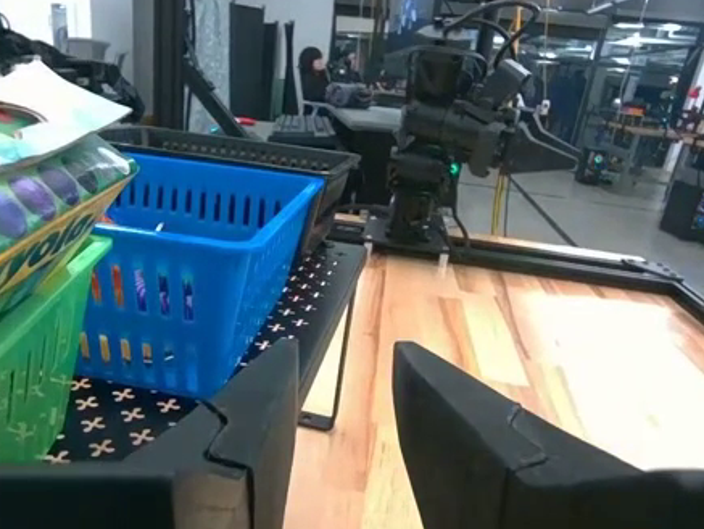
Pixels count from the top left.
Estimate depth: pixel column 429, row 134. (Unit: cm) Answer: Around 65.0cm.
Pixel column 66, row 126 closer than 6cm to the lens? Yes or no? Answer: no
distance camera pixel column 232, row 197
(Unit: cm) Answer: Somewhere near 25.0cm.
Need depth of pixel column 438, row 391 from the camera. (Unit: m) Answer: It's about 0.081m away.
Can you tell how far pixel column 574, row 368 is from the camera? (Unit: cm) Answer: 51.5cm from the camera.
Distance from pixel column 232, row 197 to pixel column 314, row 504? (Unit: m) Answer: Looks like 0.186m.
